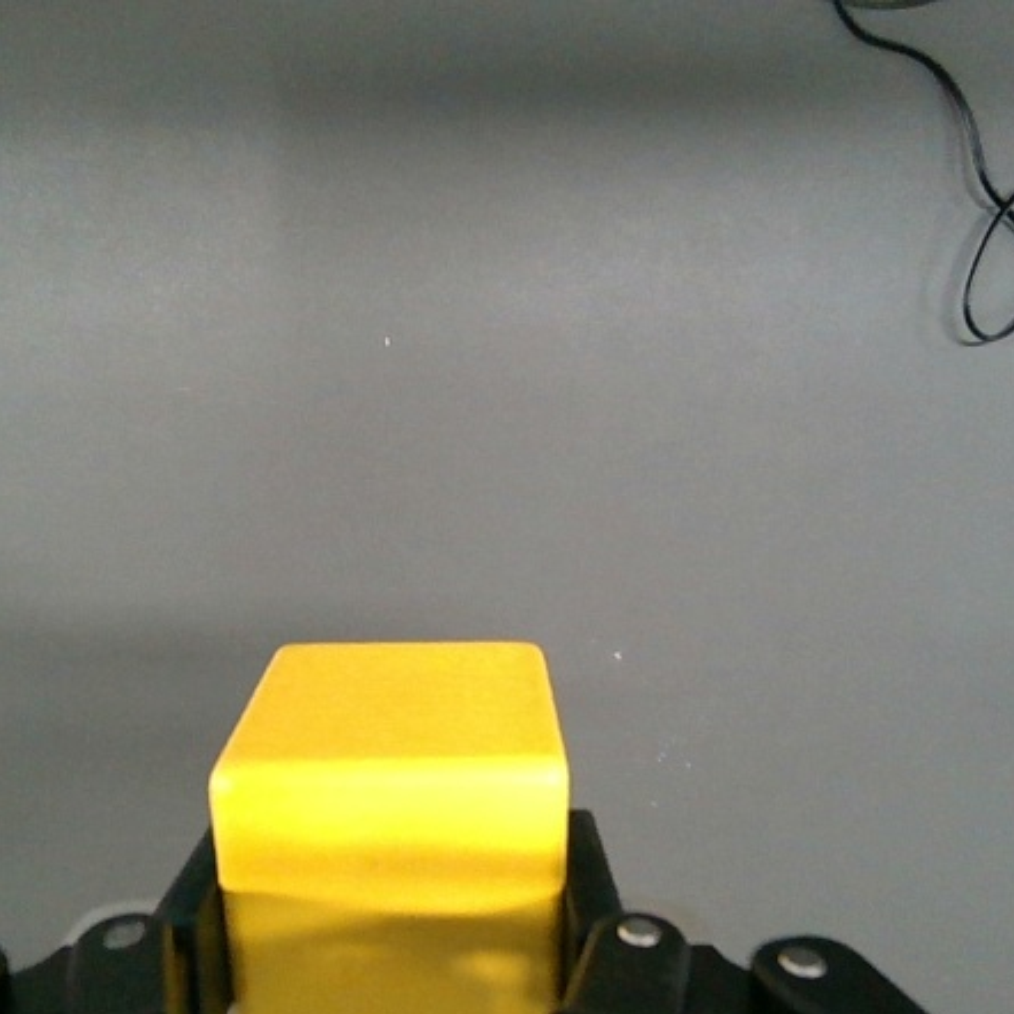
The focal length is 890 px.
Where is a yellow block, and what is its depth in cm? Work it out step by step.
Pixel: (388, 836)
Opposite edges: (214, 849), (567, 849)
Size in pixels = 567 - 214 = 353 px
True size ≈ 5.2 cm
Depth = focal length × true size / size in pixels = 890 × 5.2 / 353 = 13.1 cm
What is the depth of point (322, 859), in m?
0.13
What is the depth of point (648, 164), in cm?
49.5
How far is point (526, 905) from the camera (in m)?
0.13
